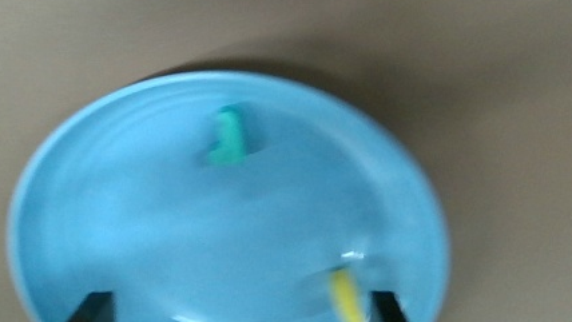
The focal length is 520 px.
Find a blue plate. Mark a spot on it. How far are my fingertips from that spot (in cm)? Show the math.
Where the fingertips would meet: pixel (242, 309), depth ≈ 16.4 cm
Blue plate: pixel (207, 195), depth ≈ 24.1 cm
Ahead = object depth - fingertip depth = 24.1 - 16.4 = 7.7 cm
Right of the fingertips ≈ -2.1 cm
Down from the fingertips ≈ -2.4 cm
Distance = √(ahead² + right² + down²) = √(7.7² + (-2.1)² + (-2.4)²) = 8.3 cm
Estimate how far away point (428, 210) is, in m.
0.220
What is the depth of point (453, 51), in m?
0.216
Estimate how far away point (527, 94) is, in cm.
22.3
